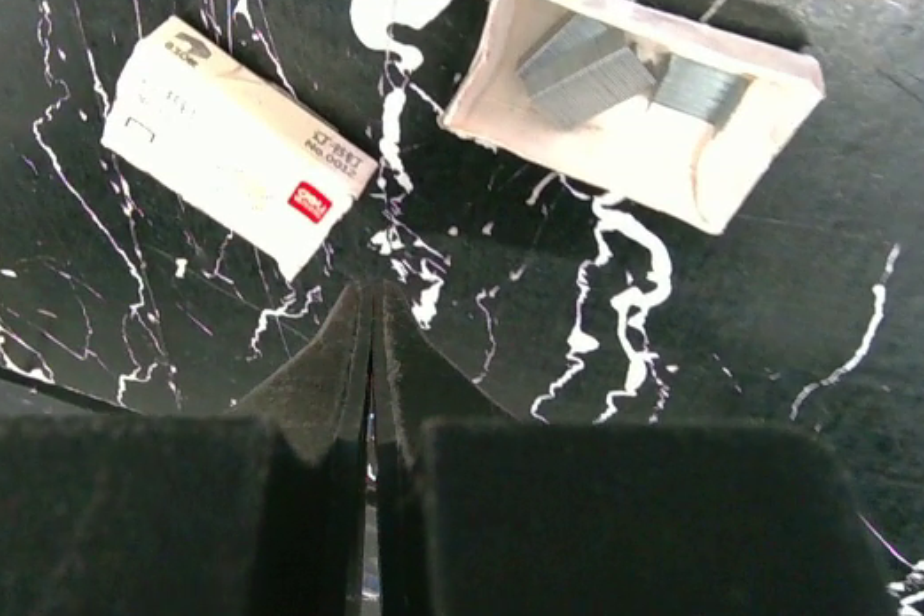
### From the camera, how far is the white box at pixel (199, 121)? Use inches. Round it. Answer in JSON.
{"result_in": 6}

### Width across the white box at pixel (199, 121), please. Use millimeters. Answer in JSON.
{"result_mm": 32}

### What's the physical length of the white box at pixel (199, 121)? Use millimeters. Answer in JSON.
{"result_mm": 53}

